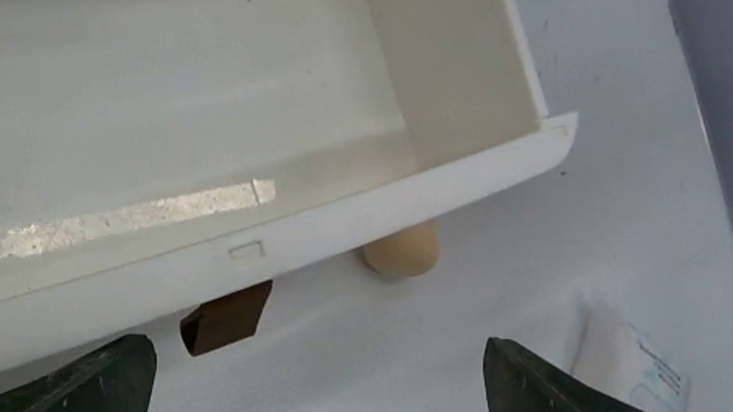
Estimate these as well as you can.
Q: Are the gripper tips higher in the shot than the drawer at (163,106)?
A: no
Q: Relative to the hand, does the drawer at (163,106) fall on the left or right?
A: left
